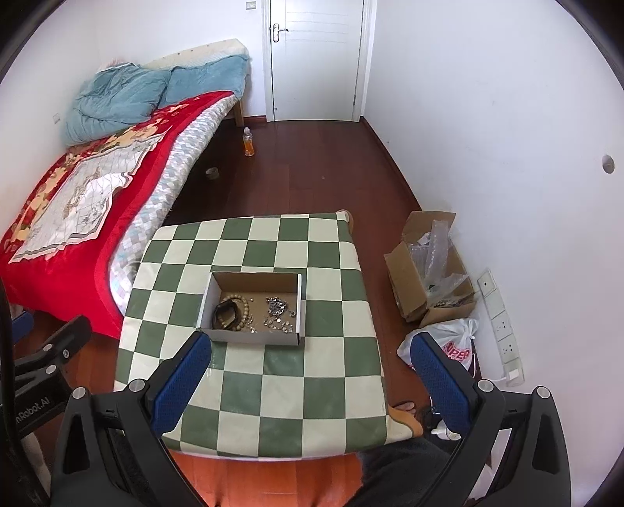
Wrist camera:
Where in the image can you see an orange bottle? (x=248, y=143)
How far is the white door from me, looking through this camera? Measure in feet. Maybe 5.2 feet.
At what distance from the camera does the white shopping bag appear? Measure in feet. The depth is 2.3 feet.
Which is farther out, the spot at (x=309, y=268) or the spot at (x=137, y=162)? The spot at (x=137, y=162), by depth.
